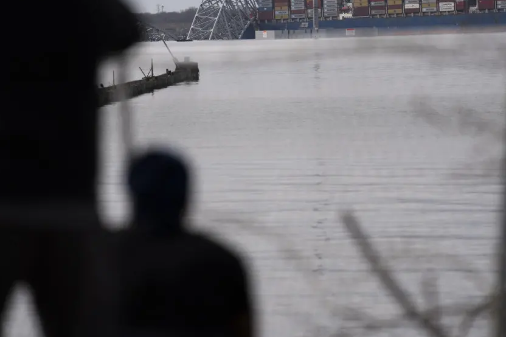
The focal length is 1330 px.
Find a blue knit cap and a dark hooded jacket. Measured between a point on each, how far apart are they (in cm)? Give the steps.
Blue knit cap: at (159, 187), depth ≈ 371.9 cm
Dark hooded jacket: at (27, 79), depth ≈ 377.0 cm
Difference across the image ≈ 48.4 cm
Depth difference = 377.0 - 371.9 = 5.1 cm
Straight-line distance = √(difference across the image² + depth difference²) = √(48.4² + 5.1²) = 48.7 cm
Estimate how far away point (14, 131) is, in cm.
370.3
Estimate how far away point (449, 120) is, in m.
3.853
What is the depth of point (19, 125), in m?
3.707
